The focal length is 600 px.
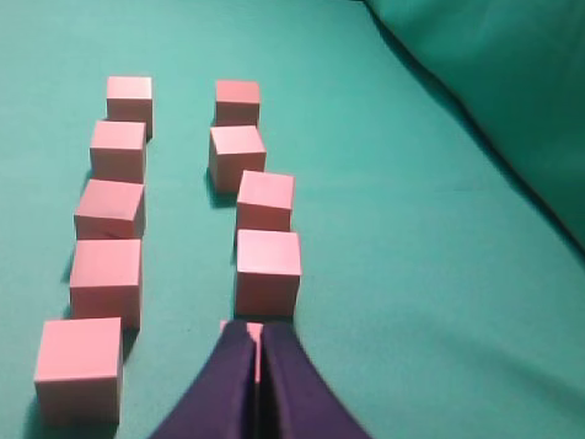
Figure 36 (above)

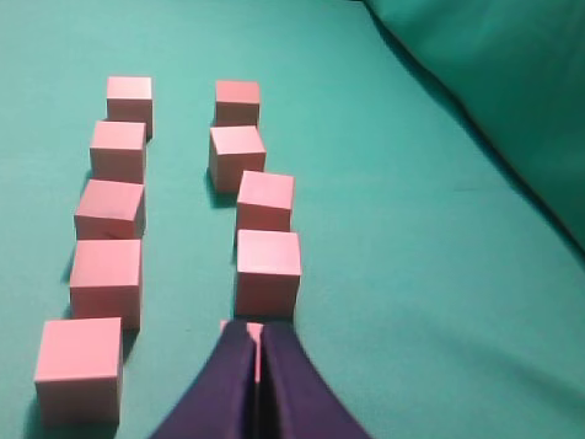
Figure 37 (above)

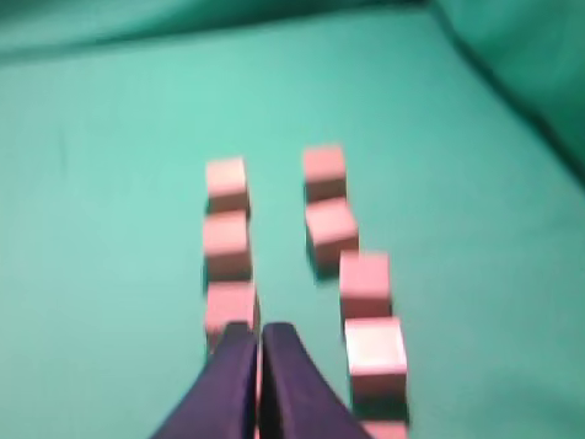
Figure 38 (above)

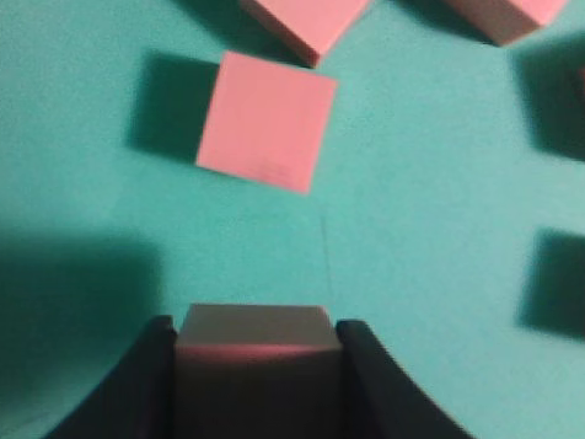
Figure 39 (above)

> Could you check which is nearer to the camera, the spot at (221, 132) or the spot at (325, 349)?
The spot at (325, 349)
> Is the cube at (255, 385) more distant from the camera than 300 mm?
No
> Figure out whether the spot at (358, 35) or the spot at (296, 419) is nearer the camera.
The spot at (296, 419)
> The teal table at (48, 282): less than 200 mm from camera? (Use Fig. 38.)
No
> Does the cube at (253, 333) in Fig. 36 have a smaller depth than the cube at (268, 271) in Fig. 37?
Yes
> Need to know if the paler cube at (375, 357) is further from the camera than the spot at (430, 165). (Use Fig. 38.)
No
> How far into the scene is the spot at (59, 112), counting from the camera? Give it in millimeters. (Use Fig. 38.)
564 mm
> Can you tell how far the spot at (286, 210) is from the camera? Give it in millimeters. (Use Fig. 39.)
184 mm
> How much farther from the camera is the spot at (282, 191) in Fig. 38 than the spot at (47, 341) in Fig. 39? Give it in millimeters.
276 mm
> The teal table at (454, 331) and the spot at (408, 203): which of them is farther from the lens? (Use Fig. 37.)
The spot at (408, 203)
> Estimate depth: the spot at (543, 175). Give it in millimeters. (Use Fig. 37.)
396 mm
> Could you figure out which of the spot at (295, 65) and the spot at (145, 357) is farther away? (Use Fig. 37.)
The spot at (295, 65)
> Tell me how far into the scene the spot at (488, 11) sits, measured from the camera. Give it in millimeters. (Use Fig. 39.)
167 mm
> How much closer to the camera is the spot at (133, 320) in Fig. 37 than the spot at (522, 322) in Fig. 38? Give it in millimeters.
95 mm
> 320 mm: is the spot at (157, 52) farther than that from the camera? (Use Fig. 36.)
Yes
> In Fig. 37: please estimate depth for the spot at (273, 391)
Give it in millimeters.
92 mm
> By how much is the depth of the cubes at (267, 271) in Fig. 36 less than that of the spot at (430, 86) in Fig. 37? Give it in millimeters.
235 mm
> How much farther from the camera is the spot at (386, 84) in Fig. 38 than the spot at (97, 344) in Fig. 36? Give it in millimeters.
322 mm
